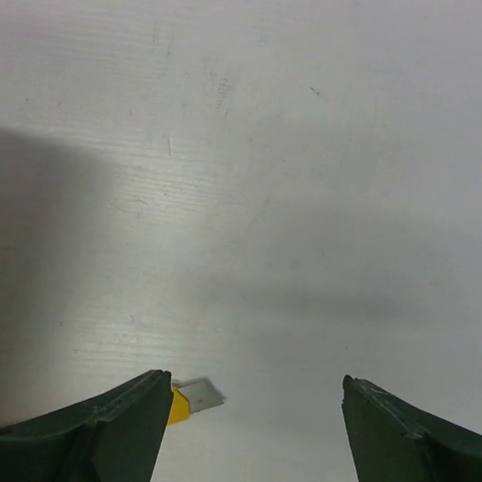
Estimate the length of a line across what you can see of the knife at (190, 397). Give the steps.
Physical span ~ 2.1 cm
Endpoints: (183, 381), (197, 412)
Span in the image = sqrt((197 - 183)**2 + (412 - 381)**2) = 34 px
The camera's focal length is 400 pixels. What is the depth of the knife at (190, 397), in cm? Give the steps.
Distance from the camera = focal length * physical span / span in the image = 400 * 2.1 / 34 = 24.7 cm
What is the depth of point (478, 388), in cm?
25.1
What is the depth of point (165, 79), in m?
0.213
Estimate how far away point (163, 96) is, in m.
0.214
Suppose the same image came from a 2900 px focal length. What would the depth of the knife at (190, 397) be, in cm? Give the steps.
Distance from the camera = focal length * physical span / span in the image = 2900 * 2.1 / 34 = 179.1 cm
